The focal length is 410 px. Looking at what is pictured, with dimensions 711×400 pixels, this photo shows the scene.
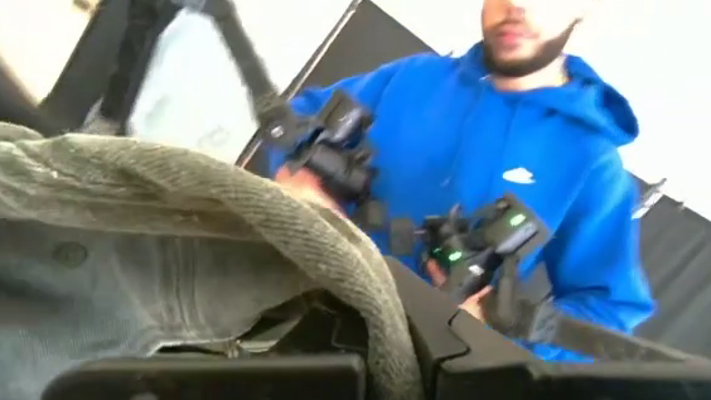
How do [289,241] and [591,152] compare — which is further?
[591,152]

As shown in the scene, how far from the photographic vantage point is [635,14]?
1.989 metres

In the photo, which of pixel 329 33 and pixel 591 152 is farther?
pixel 329 33

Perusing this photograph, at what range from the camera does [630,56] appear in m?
2.014

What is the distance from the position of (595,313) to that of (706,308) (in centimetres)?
167.2

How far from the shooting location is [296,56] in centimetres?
219.9

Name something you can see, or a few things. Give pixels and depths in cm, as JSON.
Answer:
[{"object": "blue hoodie", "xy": [543, 165], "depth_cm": 75.3}]

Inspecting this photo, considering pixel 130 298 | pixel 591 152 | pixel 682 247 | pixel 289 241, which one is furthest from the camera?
pixel 682 247

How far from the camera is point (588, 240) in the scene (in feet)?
2.474

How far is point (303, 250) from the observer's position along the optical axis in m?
0.079

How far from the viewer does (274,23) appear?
218.0 centimetres

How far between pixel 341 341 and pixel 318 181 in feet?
2.106

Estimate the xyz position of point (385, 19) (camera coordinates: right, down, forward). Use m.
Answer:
(0.150, -0.926, 2.111)

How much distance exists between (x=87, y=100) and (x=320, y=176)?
37.4cm

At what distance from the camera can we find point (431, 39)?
6.978ft

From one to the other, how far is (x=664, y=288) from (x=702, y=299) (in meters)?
0.151

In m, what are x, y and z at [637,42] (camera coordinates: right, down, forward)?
(1.360, -0.761, 2.003)

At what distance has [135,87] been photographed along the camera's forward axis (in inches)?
24.84
